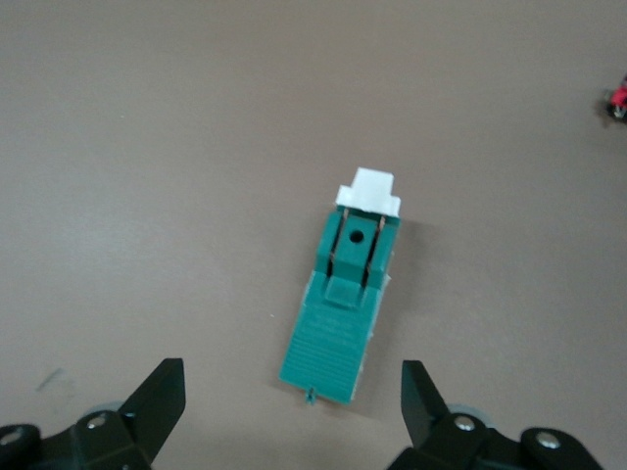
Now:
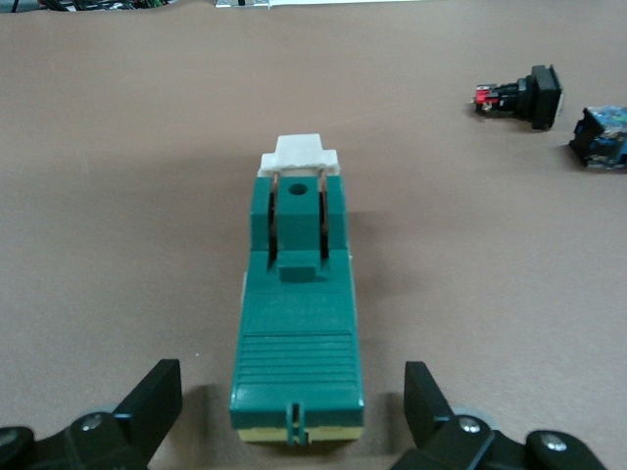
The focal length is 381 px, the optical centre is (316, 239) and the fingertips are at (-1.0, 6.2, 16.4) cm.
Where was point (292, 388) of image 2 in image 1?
[312, 379]
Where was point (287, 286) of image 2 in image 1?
[329, 308]
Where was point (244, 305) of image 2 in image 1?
[301, 311]
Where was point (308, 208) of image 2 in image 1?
[358, 258]
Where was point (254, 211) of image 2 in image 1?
[320, 249]
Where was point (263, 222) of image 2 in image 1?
[324, 259]
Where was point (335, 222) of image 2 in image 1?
[374, 274]
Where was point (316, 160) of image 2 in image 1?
[380, 208]
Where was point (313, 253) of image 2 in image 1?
[355, 284]
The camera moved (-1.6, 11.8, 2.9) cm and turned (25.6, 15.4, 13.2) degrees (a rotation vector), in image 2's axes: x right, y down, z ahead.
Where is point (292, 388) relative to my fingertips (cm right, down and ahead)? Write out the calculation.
In image 1: (312, 379)
Lens distortion: small
With the camera's turn undone = (312, 379) rotated by (-25.6, -15.4, -13.2) degrees = (256, 650)
Shift in y = 650 − 388 = 262 px
Pixels from centre = 650 − 239 = 411 px
Depth = (focal length × move down − pixels from centre × move ahead) ÷ shift = (381 × 11.8 − 411 × 2.9) ÷ 262 = (4495.8 − 1191.9) ÷ 262 = 3303.9 ÷ 262 = 12.6 cm
Right of the camera = (x − centre x) × depth ÷ focal length = (292 − 316) × 12.6 ÷ 381 = -0.8 cm
Down from the camera = (y − centre y) × depth ÷ focal length = (388 − 239) × 12.6 ÷ 381 = 4.9 cm
From the fingertips = (right, down, depth) − fingertips = (-0.8, 4.9, 12.6) − (-1.0, 6.2, 16.4) = (0.2, -1.3, -3.8) cm
Between the fingers? maybe
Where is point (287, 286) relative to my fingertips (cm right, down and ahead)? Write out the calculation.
In image 1: (329, 308)
Lens distortion: small
With the camera's turn undone = (329, 308) rotated by (-25.6, -15.4, -13.2) degrees = (258, 525)
Shift in y = 525 − 286 = 239 px
Pixels from centre = 525 − 239 = 286 px
Depth = (focal length × move down − pixels from centre × move ahead) ÷ shift = (381 × 11.8 − 286 × 2.9) ÷ 239 = (4495.8 − 829.4) ÷ 239 = 3666.4 ÷ 239 = 15.3 cm
Right of the camera = (x − centre x) × depth ÷ focal length = (287 − 316) × 15.3 ÷ 381 = -1.2 cm
Down from the camera = (y − centre y) × depth ÷ focal length = (286 − 239) × 15.3 ÷ 381 = 1.9 cm
From the fingertips = (right, down, depth) − fingertips = (-1.2, 1.9, 15.3) − (-1.0, 6.2, 16.4) = (-0.2, -4.3, -1.1) cm
Between the fingers? no
